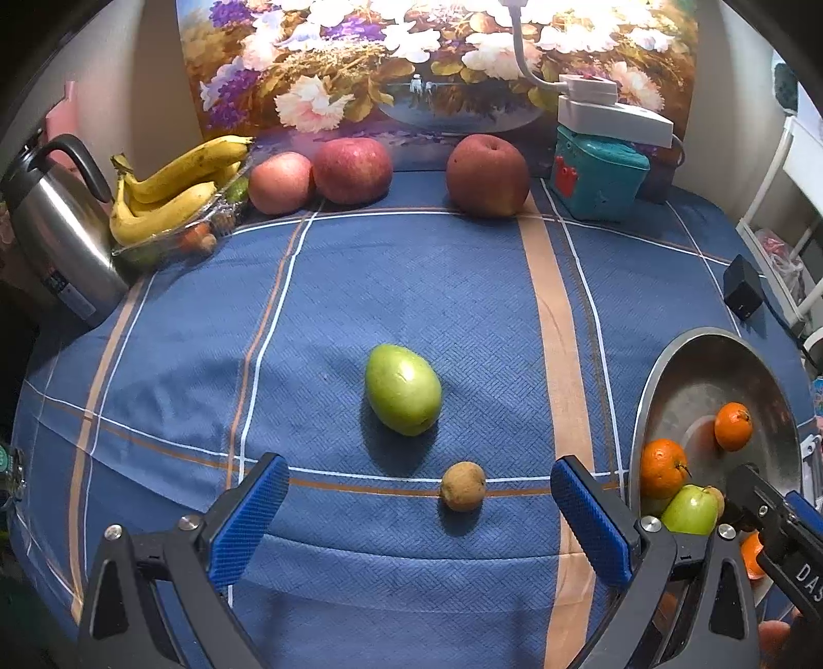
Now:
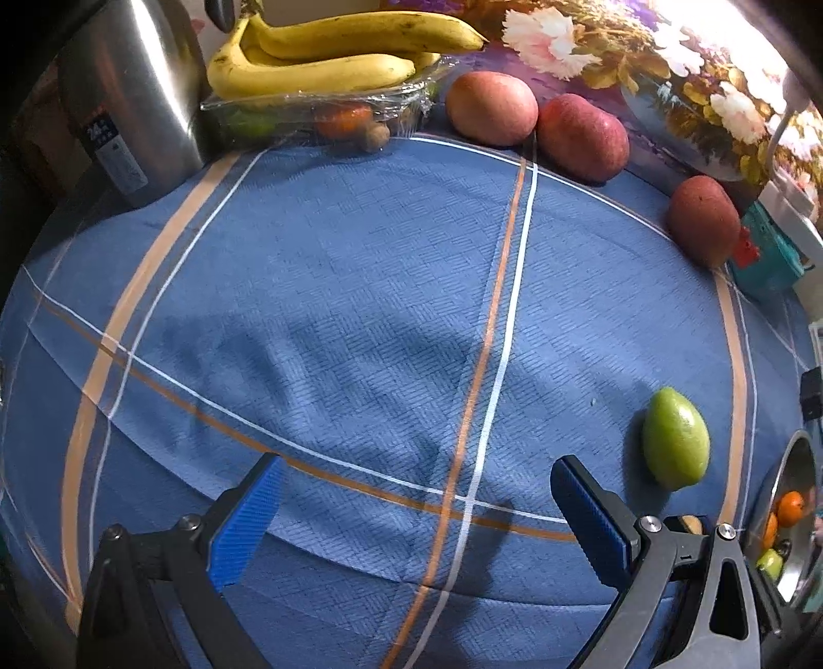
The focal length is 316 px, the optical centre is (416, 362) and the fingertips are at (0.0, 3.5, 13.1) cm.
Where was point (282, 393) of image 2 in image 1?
[160, 414]
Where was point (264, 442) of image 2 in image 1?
[154, 443]
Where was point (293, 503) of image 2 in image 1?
[165, 473]
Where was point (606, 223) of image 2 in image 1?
[365, 232]
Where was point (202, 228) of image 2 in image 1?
[128, 334]
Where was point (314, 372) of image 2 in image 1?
[173, 400]
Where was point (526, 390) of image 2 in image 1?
[272, 381]
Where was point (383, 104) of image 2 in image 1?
[202, 222]
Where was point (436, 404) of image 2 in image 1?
[224, 402]
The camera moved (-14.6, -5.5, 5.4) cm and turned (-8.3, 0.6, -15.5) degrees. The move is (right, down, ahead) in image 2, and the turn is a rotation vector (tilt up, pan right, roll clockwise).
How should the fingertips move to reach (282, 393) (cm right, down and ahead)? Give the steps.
Same point in image 1: (160, 414)
Lens distortion: too large to triangulate
Depth by eye ≈ 13.2 cm
Right of the camera ≈ -6.0 cm
Down from the camera ≈ 1.4 cm
Offset = (right, down, depth) − fingertips = (-6.0, 1.4, 13.2) − (0.0, 3.5, 13.1) = (-6.0, -2.1, 0.1) cm
Between the fingers? no
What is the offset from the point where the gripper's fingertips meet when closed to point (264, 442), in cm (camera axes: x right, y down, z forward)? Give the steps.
Same point in image 1: (154, 443)
Lens distortion: too large to triangulate
Depth by eye ≈ 12.5 cm
Right of the camera ≈ -6.7 cm
Down from the camera ≈ 3.5 cm
Offset = (right, down, depth) − fingertips = (-6.7, 3.5, 12.5) − (0.0, 3.5, 13.1) = (-6.7, 0.0, -0.6) cm
Between the fingers? no
